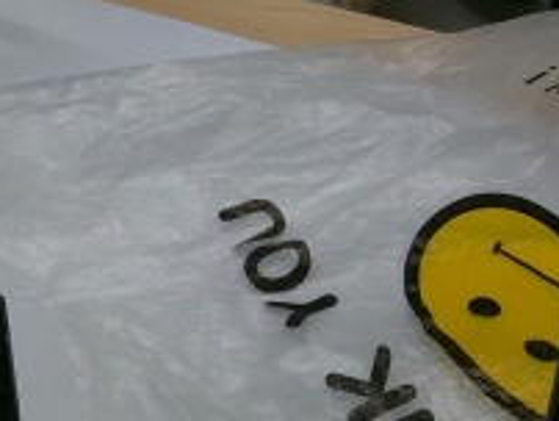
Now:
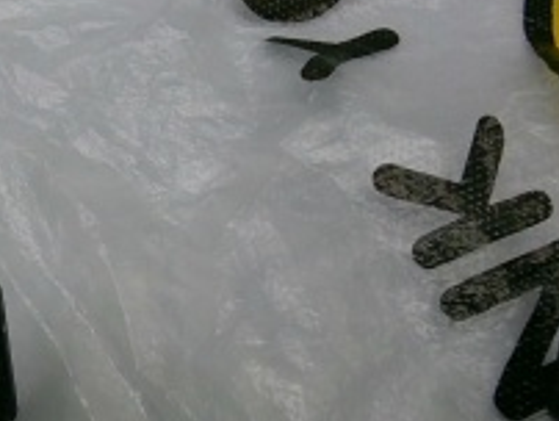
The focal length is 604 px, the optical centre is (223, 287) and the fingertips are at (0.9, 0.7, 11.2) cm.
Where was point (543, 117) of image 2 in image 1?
[412, 344]
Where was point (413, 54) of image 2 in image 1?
[345, 308]
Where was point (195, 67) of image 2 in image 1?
[228, 322]
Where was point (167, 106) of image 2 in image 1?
[216, 344]
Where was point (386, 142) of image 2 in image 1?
[331, 361]
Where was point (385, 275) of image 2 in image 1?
out of view
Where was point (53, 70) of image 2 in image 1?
[153, 326]
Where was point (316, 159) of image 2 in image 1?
[296, 370]
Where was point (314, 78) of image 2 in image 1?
[292, 326]
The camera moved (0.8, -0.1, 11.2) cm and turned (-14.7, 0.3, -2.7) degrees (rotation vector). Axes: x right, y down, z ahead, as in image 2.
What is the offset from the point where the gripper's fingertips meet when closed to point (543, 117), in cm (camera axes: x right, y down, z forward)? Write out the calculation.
Same point in image 1: (412, 344)
Lens distortion: small
Corrected for the turn = (412, 344) rotated by (14.7, -0.3, 2.7) degrees = (411, 197)
Parallax in x = 411 - 543 = -132 px
Pixels from centre = 411 - 223 = 188 px
Depth = (focal length * move right - pixels from centre * move ahead) / parallax = (604 * 0.8 - 188 * 11.2) / (-132) = (483.2 - 2105.6) / (-132) = -1622.4 / (-132) = 12.3 cm
Right of the camera = (x - centre x) * depth / focal length = (543 - 223) * 12.3 / 604 = 6.5 cm
Down from the camera = (y - centre y) * depth / focal length = (117 - 287) * 12.3 / 604 = -3.5 cm
Offset = (right, down, depth) - fingertips = (6.5, -3.5, 12.3) - (0.9, 0.7, 11.2) = (5.6, -4.2, 1.1) cm
Between the fingers? no
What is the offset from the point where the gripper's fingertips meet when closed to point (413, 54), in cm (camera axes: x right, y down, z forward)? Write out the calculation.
Same point in image 1: (345, 308)
Lens distortion: small
Corrected for the turn = (345, 308) rotated by (14.7, -0.3, 2.7) degrees = (347, 157)
Parallax in y = 157 - 54 = 103 px
Pixels from centre = 157 - 287 = -130 px
Depth = (focal length * move down - pixels from centre * move ahead) / parallax = (604 * (-0.1) - (-130) * 11.2) / 103 = (-60.4 - (-1456)) / 103 = 1395.6 / 103 = 13.5 cm
Right of the camera = (x - centre x) * depth / focal length = (413 - 223) * 13.5 / 604 = 4.2 cm
Down from the camera = (y - centre y) * depth / focal length = (54 - 287) * 13.5 / 604 = -5.2 cm
Offset = (right, down, depth) - fingertips = (4.2, -5.2, 13.5) - (0.9, 0.7, 11.2) = (3.3, -5.9, 2.3) cm
Between the fingers? no
